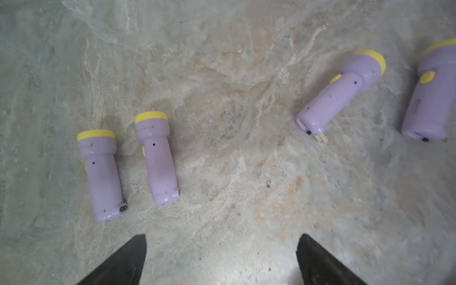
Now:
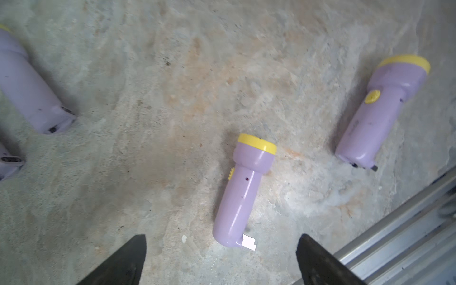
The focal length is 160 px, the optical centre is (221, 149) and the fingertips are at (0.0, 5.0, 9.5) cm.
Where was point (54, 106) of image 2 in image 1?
[174, 190]
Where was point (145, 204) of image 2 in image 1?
out of view
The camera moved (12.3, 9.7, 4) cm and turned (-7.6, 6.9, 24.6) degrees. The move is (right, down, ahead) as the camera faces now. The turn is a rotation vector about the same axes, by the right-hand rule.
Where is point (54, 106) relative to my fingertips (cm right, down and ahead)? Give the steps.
Same point in image 1: (174, 190)
Lens distortion: small
Corrected for the turn = (174, 190) rotated by (7.6, -6.9, -24.6) degrees = (172, 189)
Shift in x = 172 - 54 = 118 px
Pixels from centre = 172 - 221 = -49 px
Depth = (focal length * move right - pixels from centre * move ahead) / shift = (160 * 12.3 - (-49) * 4) / 118 = (1968 - (-196)) / 118 = 2164 / 118 = 18.3 cm
Right of the camera ≈ -19.2 cm
Down from the camera ≈ -4.7 cm
Offset = (right, down, depth) - fingertips = (-19.2, -4.7, 18.3) - (0.0, 5.0, 9.5) = (-19.2, -9.7, 8.8) cm
Is that point where the fingertips would close? no
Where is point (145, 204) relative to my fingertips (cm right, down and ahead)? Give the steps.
Same point in image 1: out of view, so can't triangulate
Depth by eye ≈ 20.7 cm
Right of the camera ≈ -9.8 cm
Down from the camera ≈ 6.7 cm
Offset = (right, down, depth) - fingertips = (-9.8, 6.7, 20.7) - (0.0, 5.0, 9.5) = (-9.8, 1.7, 11.2) cm
Is that point where the fingertips would close? no
